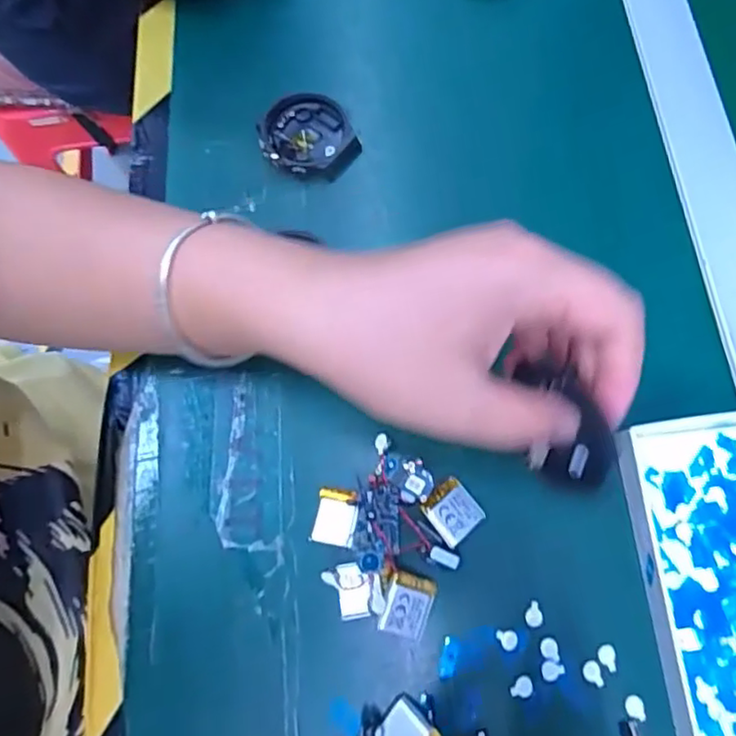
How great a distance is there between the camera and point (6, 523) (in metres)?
0.331

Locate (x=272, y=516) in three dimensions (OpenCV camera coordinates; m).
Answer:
(-0.041, 0.064, 0.288)

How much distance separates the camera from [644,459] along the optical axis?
10.91 inches

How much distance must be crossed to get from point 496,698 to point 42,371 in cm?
35.2

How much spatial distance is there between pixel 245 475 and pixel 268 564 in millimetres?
40

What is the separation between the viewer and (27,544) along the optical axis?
13.10 inches

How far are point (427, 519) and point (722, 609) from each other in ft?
0.434

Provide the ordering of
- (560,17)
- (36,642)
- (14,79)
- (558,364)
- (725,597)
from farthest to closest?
1. (14,79)
2. (560,17)
3. (36,642)
4. (725,597)
5. (558,364)

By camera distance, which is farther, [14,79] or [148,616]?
[14,79]

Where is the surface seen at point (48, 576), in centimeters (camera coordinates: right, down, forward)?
(-15.5, 9.9, 33.1)

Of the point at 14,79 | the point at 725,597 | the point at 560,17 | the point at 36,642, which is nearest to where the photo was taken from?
the point at 725,597

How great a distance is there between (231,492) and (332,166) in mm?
174

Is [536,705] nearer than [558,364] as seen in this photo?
No

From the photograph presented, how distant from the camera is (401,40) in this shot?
359 millimetres

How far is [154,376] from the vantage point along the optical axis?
304 millimetres

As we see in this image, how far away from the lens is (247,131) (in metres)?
0.332

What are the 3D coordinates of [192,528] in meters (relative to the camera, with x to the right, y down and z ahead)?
(-0.076, 0.069, 0.291)

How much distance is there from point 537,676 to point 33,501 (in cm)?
25.9

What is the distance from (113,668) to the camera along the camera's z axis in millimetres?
281

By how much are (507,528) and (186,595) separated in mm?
143

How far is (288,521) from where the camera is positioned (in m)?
0.286

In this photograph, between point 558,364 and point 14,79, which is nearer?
point 558,364

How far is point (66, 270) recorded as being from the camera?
26.5 centimetres
